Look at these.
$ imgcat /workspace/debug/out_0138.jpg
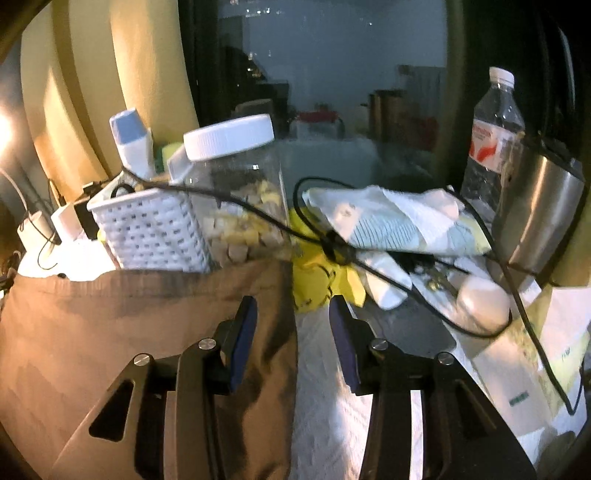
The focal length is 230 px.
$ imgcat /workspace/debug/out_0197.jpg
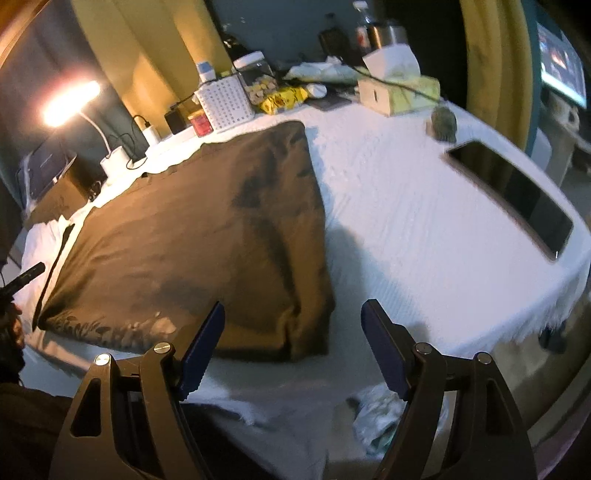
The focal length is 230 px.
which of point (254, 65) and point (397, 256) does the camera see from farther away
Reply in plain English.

Point (254, 65) is farther.

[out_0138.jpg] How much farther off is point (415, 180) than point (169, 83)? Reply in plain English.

13.3in farther.

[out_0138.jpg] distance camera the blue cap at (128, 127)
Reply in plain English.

Roughly 5.5in from the viewpoint.

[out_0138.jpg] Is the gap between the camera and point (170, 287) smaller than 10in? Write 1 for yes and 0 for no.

1

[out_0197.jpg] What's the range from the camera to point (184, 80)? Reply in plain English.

Maybe 17.2in.

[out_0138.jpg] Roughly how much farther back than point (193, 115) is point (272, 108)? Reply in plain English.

Point (272, 108) sits 7.9in further back.

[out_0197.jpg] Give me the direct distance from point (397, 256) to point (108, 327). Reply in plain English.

It's about 10.6in.

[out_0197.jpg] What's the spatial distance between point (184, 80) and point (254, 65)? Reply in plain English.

Approximately 9.0in.

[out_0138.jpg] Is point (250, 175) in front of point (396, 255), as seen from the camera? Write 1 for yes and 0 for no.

1

